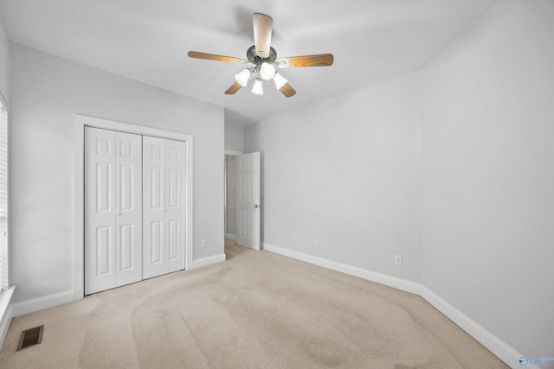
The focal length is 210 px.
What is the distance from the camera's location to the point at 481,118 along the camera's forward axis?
1.84 meters

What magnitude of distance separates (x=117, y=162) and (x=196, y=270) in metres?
1.91

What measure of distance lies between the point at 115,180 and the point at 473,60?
4066 mm

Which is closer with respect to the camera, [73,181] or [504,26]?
[504,26]

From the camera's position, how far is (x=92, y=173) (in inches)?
101

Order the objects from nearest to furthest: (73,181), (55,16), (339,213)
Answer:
1. (55,16)
2. (73,181)
3. (339,213)

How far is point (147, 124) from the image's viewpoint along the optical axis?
9.88ft

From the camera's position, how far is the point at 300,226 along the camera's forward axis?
3947 millimetres

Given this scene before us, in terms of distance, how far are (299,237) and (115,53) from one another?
143 inches

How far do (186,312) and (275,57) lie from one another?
9.00 feet

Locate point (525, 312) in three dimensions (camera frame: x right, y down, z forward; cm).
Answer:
(171, 88, 147)

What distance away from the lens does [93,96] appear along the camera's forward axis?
2.59m

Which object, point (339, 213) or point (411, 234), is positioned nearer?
point (411, 234)

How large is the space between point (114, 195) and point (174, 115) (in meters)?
1.41

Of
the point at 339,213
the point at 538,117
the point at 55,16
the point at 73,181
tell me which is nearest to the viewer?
the point at 538,117

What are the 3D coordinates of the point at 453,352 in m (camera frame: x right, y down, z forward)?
(1.40, 1.33, 1.70)

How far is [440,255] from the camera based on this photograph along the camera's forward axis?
2.30 m

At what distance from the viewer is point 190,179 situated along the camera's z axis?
338 centimetres

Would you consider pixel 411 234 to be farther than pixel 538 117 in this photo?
Yes

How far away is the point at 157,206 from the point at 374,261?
10.5 ft

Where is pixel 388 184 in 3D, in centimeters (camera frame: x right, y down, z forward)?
(151, 0, 289)

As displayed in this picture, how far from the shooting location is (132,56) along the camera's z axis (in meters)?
2.38

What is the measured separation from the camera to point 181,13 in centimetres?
178
